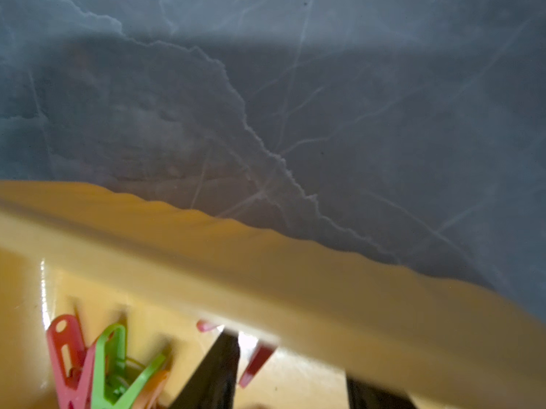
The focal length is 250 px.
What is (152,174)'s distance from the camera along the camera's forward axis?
109mm

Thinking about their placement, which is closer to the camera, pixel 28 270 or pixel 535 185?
pixel 535 185

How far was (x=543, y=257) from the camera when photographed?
0.077 meters

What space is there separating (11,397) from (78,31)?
0.499 ft

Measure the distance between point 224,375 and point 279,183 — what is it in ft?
0.209

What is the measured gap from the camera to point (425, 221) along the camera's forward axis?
0.276 feet

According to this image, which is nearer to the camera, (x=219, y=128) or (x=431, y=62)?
(x=431, y=62)

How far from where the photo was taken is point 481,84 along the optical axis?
2.93 inches

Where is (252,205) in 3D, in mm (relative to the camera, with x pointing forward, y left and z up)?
(99, 8, 0)

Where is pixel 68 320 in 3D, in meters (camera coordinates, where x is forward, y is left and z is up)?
(0.119, 0.096, -0.051)

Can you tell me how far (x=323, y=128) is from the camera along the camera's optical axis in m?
0.088

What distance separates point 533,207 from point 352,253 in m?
0.058

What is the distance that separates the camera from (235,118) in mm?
96

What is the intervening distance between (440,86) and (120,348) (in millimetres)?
167

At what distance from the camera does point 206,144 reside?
100 millimetres

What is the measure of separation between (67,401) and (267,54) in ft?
0.554

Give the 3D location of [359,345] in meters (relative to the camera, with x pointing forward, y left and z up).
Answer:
(0.052, -0.018, -0.028)

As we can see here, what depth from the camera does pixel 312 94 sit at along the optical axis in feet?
0.288

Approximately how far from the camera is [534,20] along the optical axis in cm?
6.9
